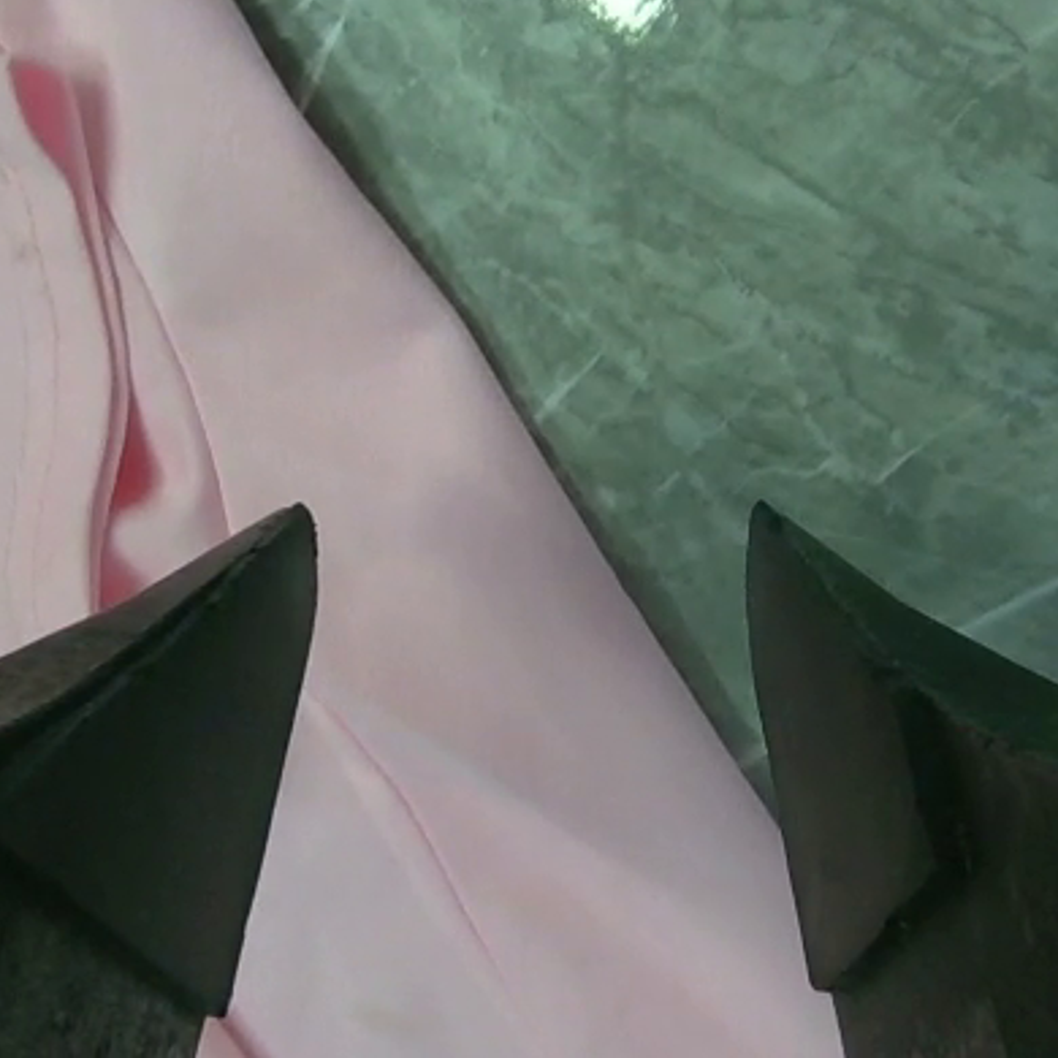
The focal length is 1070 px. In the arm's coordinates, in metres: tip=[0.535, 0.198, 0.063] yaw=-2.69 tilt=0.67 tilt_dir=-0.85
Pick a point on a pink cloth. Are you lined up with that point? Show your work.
Pink cloth: at (39, 305)
Going straight down, the gripper lands at: (586, 450)
Offset right in the picture ≈ -0.109 m
Offset up in the picture ≈ 0.023 m
Picture right, in the arm's axes = (cos(yaw), sin(yaw)) = (cos(-2.69), sin(-2.69)) = (-0.900, -0.436)
Picture up, in the arm's axes = (-sin(yaw), cos(yaw)) = (0.436, -0.900)
Move = offset right × picture right + offset up × picture up = -0.109 × (-0.900, -0.436) + 0.023 × (0.436, -0.900) = (0.108, 0.027) m
New position = tip + move = (0.535, 0.198) + (0.108, 0.027) = (0.643, 0.225) m
Distance to move = √(0.108² + 0.027²) = 0.111 m
Lined up (within 0.02 m)? 0.111 ≥ 0.02, so no
